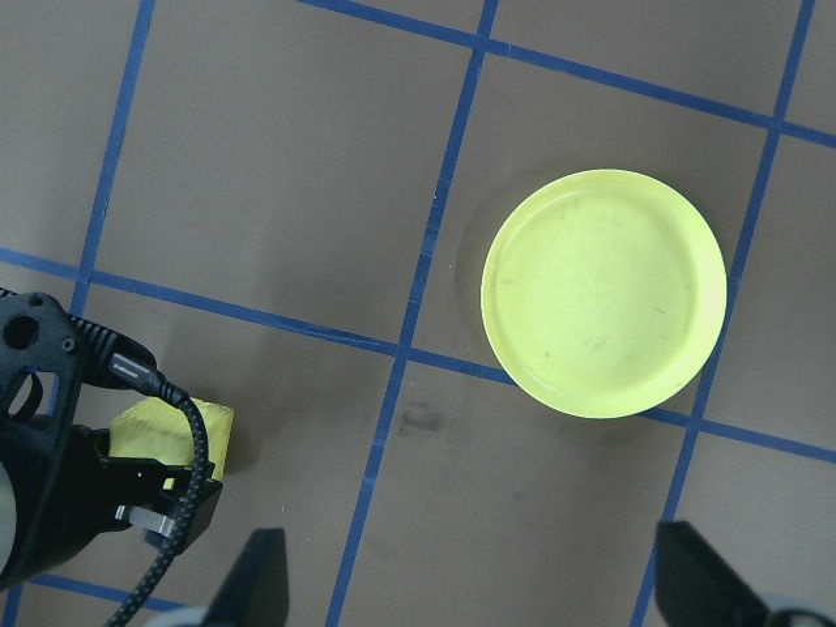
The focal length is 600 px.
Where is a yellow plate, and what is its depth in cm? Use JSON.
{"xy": [605, 274], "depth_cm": 45.9}
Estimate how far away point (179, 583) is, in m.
0.467
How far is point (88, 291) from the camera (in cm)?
44.9
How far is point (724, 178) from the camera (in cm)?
46.1
